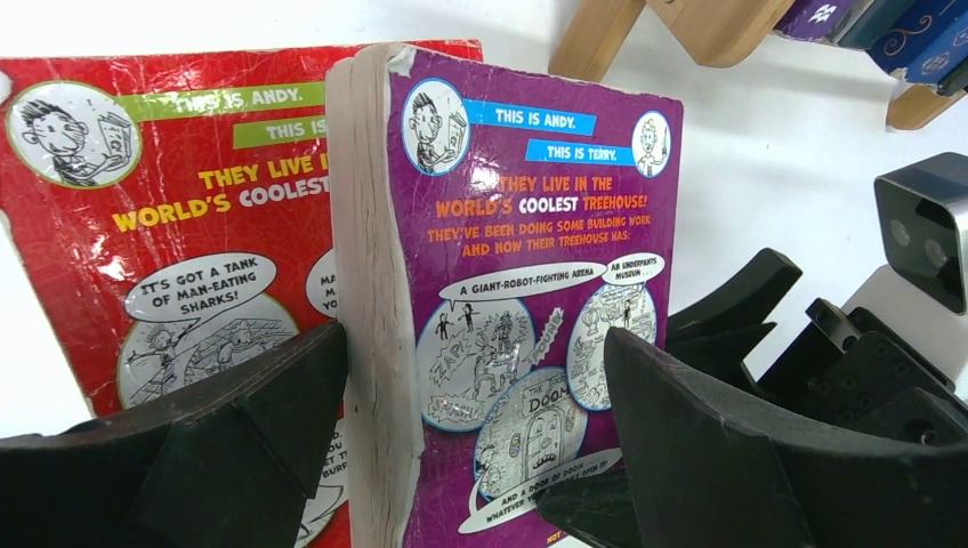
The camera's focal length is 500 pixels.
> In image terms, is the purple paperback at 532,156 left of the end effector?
no
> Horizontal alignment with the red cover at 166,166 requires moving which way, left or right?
left
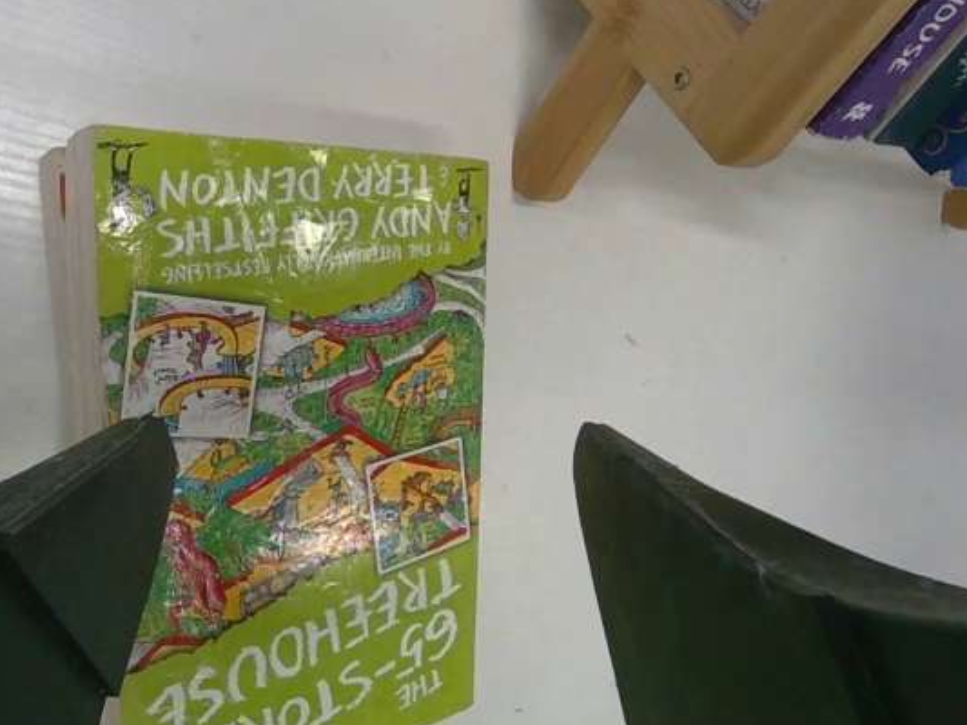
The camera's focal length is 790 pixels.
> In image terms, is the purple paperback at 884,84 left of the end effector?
no
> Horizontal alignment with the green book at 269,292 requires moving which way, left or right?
left
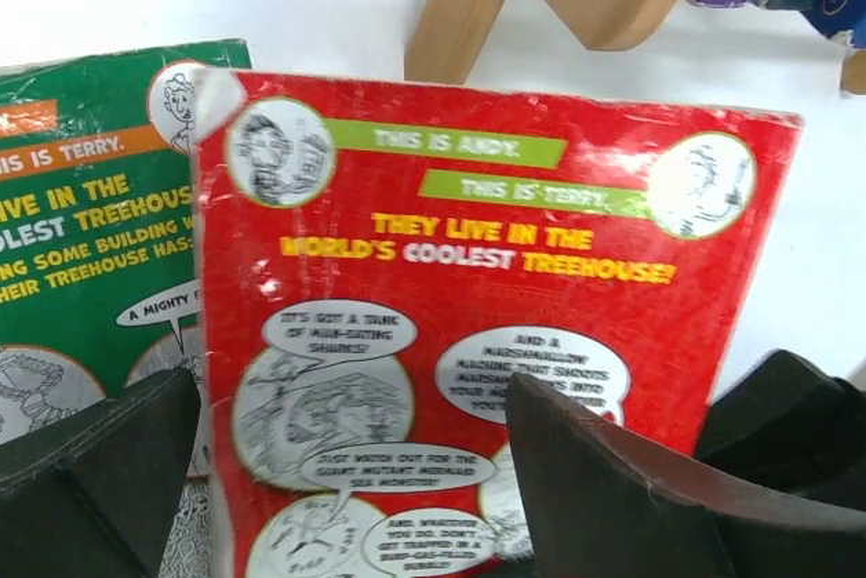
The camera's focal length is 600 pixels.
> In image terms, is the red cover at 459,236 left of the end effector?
no
